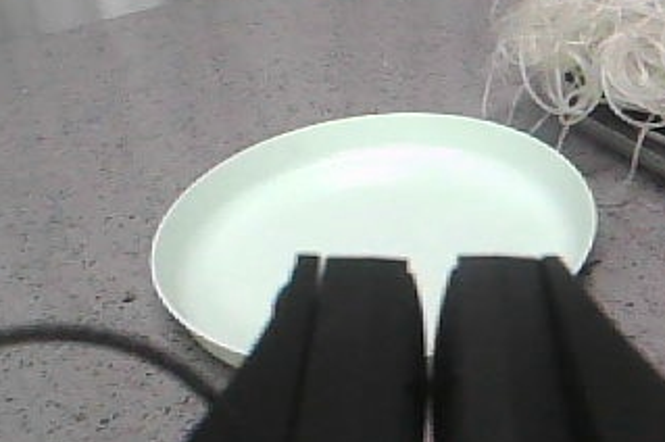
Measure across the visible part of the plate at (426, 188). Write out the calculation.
Real size ≈ 18.4 cm
Opposite edges: (154, 252), (594, 214)
Apparent size = √((594 - 154)² + (252 - 214)²) = 442 px
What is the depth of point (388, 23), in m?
0.686
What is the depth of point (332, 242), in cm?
45.1
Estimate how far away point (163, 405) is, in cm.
37.4
